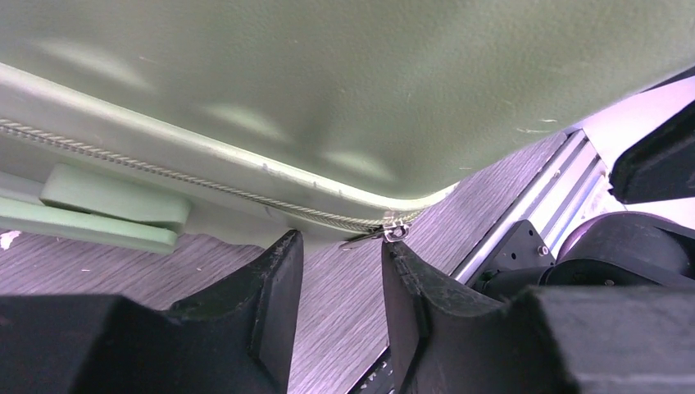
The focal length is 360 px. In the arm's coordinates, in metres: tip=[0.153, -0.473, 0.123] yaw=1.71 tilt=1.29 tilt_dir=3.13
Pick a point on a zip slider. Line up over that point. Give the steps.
Zip slider: pixel (394, 231)
Where the gripper would land: (341, 241)
Error right in the picture ≈ 0.007 m
Error up in the picture ≈ -0.003 m
Picture right, in the arm's axes = (cos(yaw), sin(yaw)) = (cos(1.71), sin(1.71)) = (-0.139, 0.990)
Picture up, in the arm's axes = (-sin(yaw), cos(yaw)) = (-0.990, -0.139)
Move = error right * picture right + error up * picture up = 0.007 * (-0.139, 0.990) + (-0.003) * (-0.990, -0.139) = (0.002, 0.007) m
Target = tip + move = (0.153, -0.473) + (0.002, 0.007) = (0.155, -0.466) m
Length of the move = sqrt(0.002^2 + 0.007^2) = 0.007 m
Already lined up (within 0.02 m)? 0.007 < 0.02, so yes
